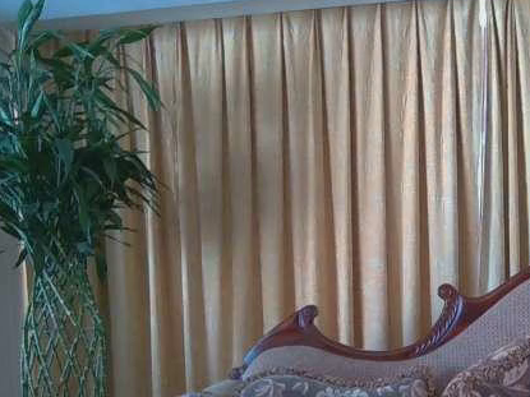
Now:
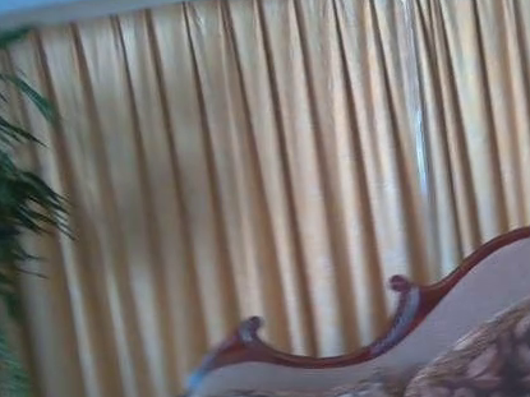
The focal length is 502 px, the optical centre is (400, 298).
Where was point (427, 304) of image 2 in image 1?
[470, 314]
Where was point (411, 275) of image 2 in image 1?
[458, 285]
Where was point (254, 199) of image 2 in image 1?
[321, 198]
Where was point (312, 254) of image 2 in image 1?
[367, 255]
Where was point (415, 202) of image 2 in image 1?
[470, 218]
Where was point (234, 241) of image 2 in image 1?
[298, 234]
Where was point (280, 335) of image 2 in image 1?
[329, 324]
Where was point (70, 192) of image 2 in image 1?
[160, 172]
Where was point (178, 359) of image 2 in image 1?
[233, 335]
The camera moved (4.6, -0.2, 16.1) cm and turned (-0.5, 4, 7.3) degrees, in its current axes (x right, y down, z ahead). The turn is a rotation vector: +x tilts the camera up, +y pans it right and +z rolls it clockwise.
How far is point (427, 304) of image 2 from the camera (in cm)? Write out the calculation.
Match in image 1: (470, 314)
Lens distortion: small
With the camera's turn undone = (470, 314) rotated by (0.5, -4, -7.3) degrees = (436, 303)
Shift in x = 436 − 427 = 9 px, too small to triangulate
Depth by eye ≈ 182.5 cm
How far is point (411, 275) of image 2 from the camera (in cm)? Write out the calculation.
Match in image 1: (458, 285)
Lens distortion: small
With the camera's turn undone = (458, 285) rotated by (0.5, -4, -7.3) degrees = (420, 276)
Shift in x = 420 − 411 = 9 px, too small to triangulate
Depth by eye ≈ 229.9 cm
